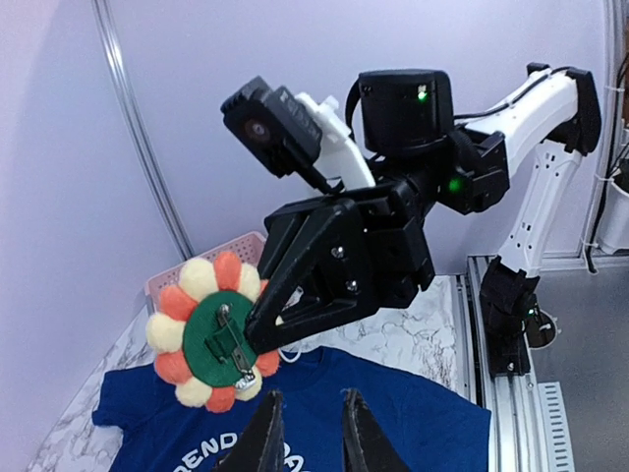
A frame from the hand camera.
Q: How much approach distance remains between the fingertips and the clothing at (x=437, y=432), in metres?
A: 0.165 metres
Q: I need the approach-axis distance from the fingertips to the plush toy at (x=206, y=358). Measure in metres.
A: 0.031 metres
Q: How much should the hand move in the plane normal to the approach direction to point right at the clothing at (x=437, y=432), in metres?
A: Right: 0.170 metres, down: 0.317 metres
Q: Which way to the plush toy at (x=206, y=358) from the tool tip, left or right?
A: Left
